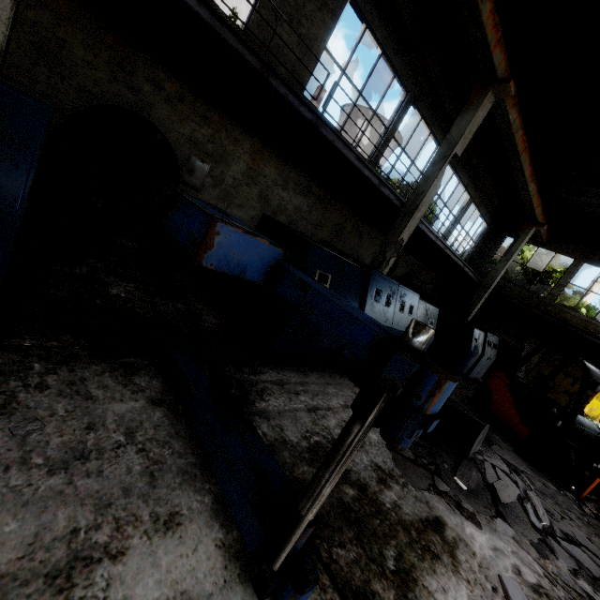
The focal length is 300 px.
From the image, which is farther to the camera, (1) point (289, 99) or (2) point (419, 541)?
(1) point (289, 99)

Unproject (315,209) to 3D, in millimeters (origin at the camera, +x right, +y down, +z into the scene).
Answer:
(545, -3190, 10578)

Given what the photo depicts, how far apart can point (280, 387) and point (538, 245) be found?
20.5 metres

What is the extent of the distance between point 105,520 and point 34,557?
308 mm

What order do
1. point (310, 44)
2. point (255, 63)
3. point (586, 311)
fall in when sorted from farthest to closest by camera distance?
point (586, 311)
point (310, 44)
point (255, 63)

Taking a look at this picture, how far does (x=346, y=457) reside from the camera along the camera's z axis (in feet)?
4.62

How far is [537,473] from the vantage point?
583 centimetres

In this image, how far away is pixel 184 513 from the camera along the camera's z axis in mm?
1895

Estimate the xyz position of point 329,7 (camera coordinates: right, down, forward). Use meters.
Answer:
(0.75, -7.46, 7.64)

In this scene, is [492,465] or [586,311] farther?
[586,311]

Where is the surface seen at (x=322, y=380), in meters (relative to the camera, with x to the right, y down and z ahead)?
(0.34, 1.25, 4.67)

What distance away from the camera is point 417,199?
29.4 ft

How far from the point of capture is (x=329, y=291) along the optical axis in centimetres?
217

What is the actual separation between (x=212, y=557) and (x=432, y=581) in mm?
1835

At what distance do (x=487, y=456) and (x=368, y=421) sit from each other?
446cm

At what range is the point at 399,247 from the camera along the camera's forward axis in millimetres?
9484

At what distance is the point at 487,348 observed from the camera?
11.4 metres

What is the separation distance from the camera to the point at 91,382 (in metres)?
2.42

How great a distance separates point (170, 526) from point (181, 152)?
25.5 feet

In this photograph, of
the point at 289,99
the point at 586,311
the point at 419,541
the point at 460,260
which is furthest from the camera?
the point at 586,311

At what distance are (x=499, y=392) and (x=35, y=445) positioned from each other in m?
8.79

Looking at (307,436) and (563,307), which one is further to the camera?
(563,307)

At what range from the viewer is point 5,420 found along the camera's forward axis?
6.07ft
